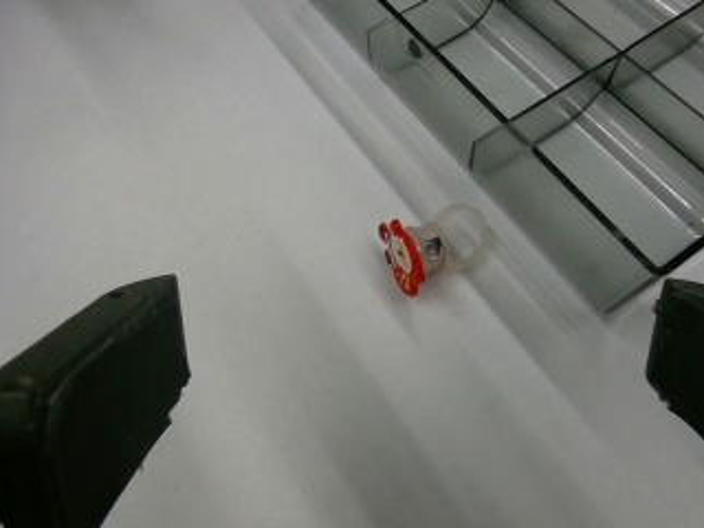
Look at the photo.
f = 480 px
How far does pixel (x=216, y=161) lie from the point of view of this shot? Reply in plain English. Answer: 18.3 cm from the camera.
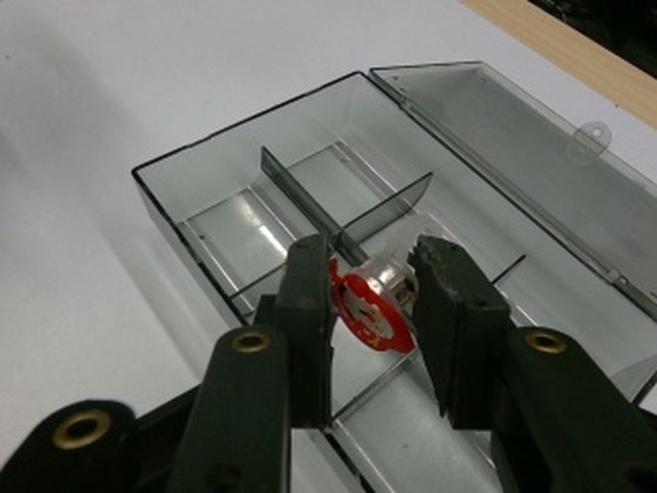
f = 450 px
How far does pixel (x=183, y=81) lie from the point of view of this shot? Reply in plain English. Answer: 27.5 cm from the camera.
